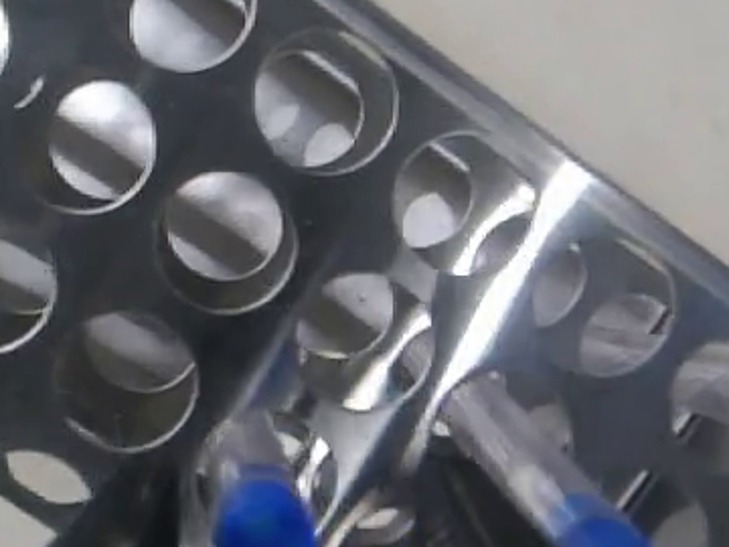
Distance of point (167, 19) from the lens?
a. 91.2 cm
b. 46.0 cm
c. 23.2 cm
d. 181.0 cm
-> c
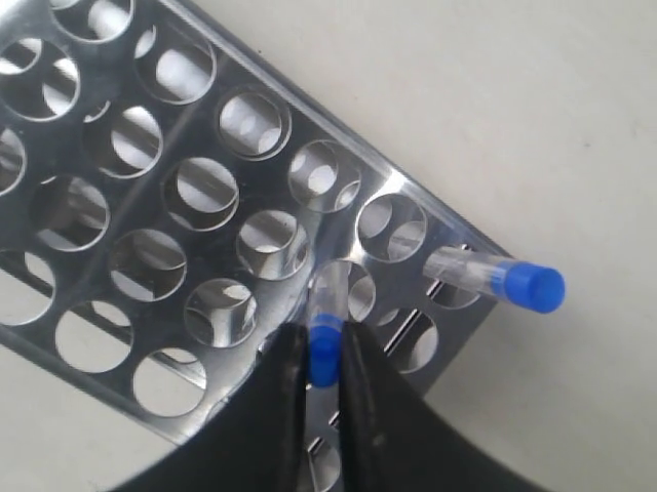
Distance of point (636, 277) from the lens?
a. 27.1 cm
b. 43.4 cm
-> a
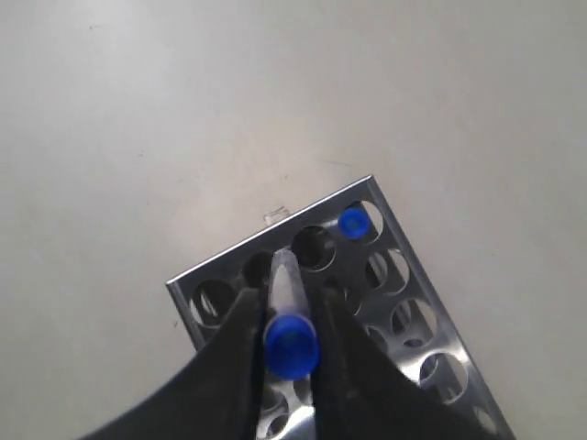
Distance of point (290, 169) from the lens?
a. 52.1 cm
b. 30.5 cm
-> b
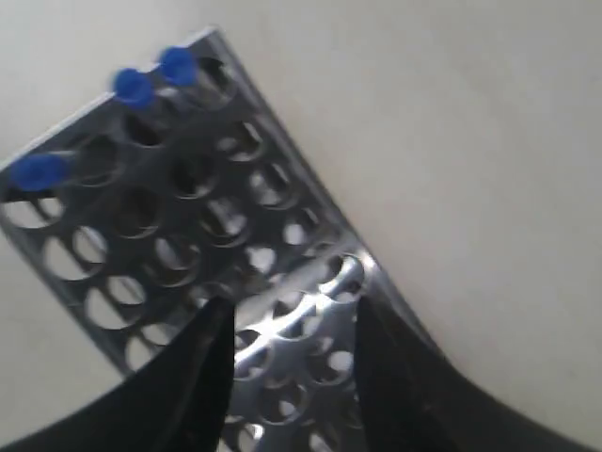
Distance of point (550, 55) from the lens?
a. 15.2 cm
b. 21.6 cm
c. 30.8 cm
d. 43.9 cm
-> c
